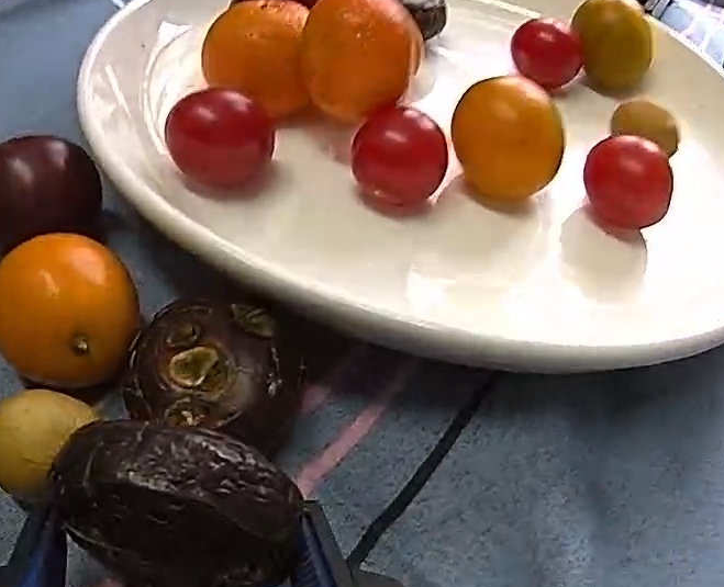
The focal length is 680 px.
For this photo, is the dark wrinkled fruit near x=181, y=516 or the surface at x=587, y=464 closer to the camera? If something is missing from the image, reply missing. The dark wrinkled fruit near x=181, y=516.
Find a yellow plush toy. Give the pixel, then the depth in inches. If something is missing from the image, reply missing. missing
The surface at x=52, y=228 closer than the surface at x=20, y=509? Nope.
